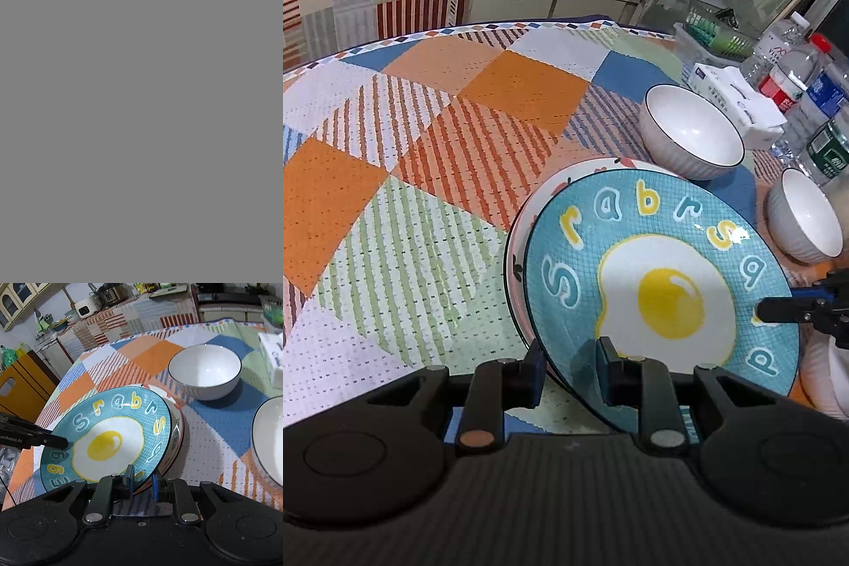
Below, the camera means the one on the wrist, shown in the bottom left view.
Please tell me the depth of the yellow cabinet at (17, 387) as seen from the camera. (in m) 0.54
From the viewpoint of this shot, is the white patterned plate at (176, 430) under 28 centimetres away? Yes
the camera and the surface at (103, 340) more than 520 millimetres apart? Yes
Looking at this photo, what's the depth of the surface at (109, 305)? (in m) 1.18
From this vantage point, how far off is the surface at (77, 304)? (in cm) 115
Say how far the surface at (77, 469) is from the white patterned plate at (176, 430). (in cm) 14
